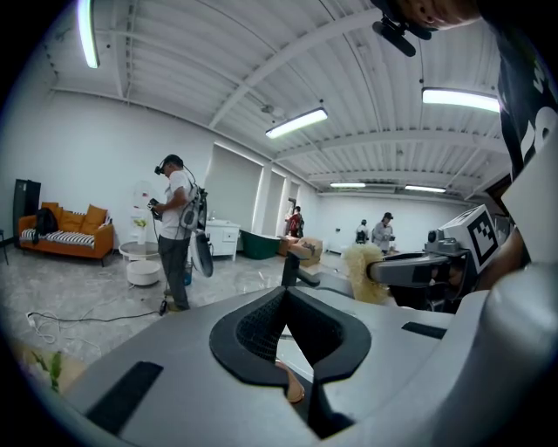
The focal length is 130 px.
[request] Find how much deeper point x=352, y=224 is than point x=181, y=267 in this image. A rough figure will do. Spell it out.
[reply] Twelve feet.
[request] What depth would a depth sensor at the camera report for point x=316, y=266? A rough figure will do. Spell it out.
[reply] Ten feet.
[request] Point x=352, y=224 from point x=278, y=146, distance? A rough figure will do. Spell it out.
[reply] Twelve feet.
